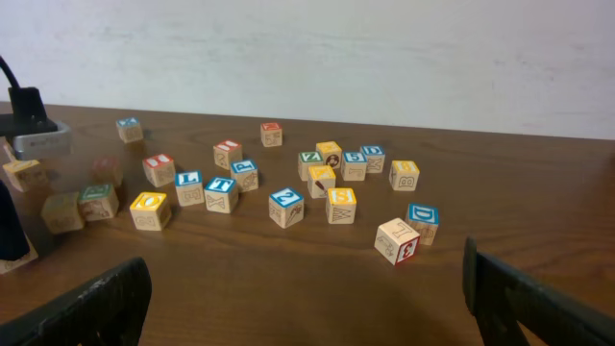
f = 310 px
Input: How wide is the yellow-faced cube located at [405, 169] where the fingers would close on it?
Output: 3.7 cm.
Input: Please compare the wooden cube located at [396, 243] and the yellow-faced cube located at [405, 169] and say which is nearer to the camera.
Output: The wooden cube.
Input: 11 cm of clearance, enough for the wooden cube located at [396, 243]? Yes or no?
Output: Yes.
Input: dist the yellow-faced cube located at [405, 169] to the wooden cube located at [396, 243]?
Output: 13.6 cm.
